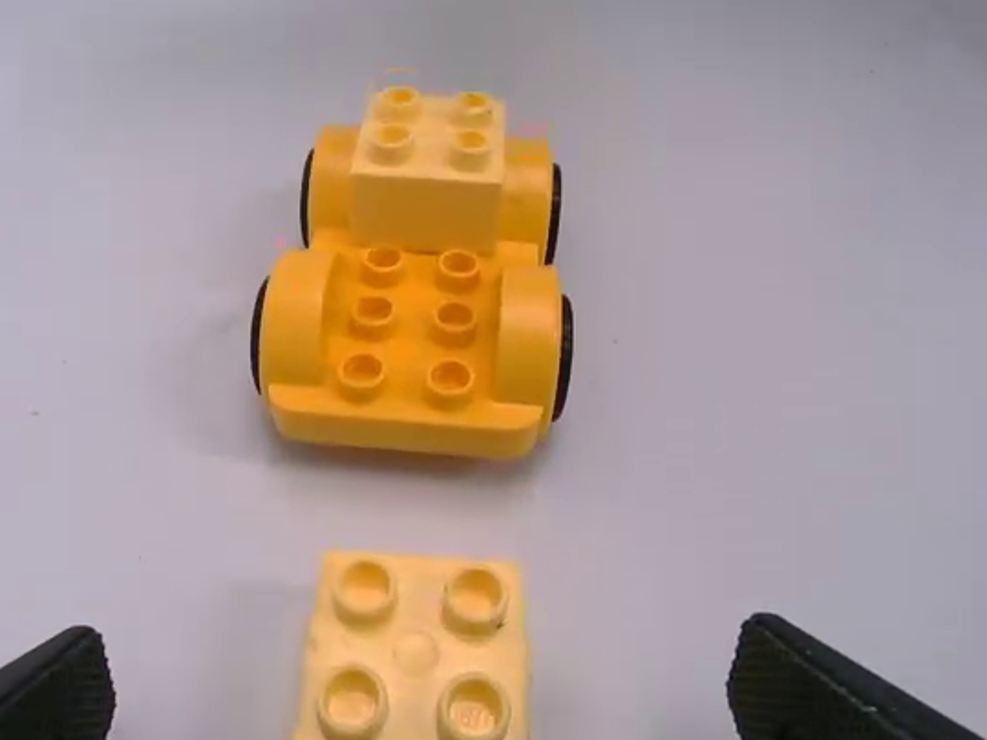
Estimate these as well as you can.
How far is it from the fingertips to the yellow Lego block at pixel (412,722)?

0.9 cm.

